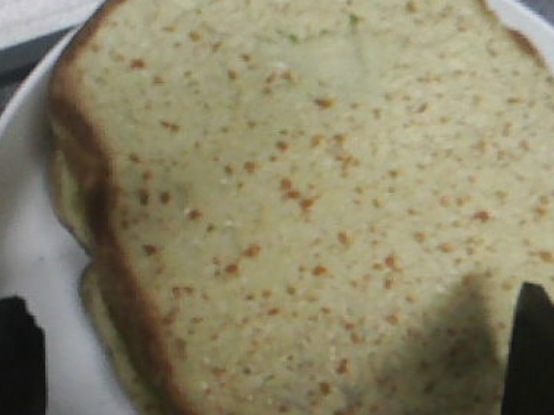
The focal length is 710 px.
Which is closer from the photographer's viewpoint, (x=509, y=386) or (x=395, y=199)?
(x=509, y=386)

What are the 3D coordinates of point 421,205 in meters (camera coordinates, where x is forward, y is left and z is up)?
(0.139, -0.028, 0.000)

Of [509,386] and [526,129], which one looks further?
[526,129]

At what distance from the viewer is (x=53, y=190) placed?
147 mm

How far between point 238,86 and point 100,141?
27mm

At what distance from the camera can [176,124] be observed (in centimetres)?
12.7

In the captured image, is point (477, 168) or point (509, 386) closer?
point (509, 386)

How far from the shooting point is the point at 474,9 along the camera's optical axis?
154mm

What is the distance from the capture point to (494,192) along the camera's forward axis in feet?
0.475

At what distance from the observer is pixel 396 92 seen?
0.143 m

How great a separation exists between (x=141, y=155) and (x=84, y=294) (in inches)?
1.41

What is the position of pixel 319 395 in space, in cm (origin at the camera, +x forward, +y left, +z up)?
(12.6, -0.7, -3.3)

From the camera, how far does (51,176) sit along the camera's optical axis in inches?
5.77

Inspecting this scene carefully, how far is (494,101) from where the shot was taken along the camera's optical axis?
0.150m

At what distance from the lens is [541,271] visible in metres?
0.144

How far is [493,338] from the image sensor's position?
0.137 metres

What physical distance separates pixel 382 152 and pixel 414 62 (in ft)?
0.071

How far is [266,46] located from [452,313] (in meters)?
0.062

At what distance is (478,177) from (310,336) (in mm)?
49

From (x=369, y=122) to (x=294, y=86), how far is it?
0.016 meters

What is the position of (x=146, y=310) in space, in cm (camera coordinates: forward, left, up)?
(12.2, 2.2, -1.7)
